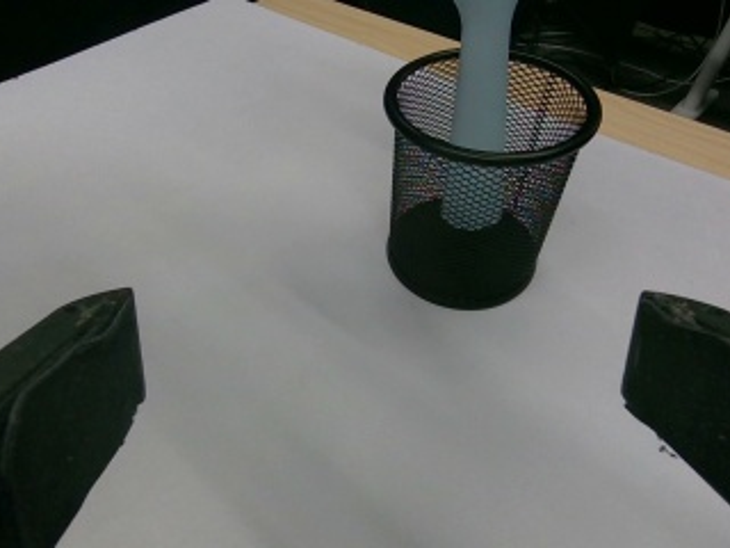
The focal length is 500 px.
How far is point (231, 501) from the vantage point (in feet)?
0.659

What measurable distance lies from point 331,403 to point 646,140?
0.328m

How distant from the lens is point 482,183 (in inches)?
7.93

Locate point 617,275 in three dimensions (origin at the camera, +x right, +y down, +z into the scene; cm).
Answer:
(13.8, 0.1, 28.0)

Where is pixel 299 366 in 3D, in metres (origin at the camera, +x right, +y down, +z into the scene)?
(-0.032, 0.045, 0.242)

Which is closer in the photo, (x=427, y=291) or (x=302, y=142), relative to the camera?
(x=427, y=291)

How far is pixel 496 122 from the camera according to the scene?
0.227 metres

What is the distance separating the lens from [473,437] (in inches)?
8.66

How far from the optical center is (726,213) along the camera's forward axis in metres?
0.311

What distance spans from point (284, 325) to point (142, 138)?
8.30 inches

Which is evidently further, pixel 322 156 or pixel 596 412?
pixel 322 156

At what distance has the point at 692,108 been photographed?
146.4cm

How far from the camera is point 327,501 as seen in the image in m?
0.202

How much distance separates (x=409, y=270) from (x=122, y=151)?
0.784ft

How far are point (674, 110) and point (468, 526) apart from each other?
165.8 centimetres

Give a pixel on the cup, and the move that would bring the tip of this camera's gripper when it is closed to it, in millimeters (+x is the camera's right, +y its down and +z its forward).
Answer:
(487, 215), offset (50, -31, 105)

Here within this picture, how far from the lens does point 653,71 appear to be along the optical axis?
167.1 centimetres
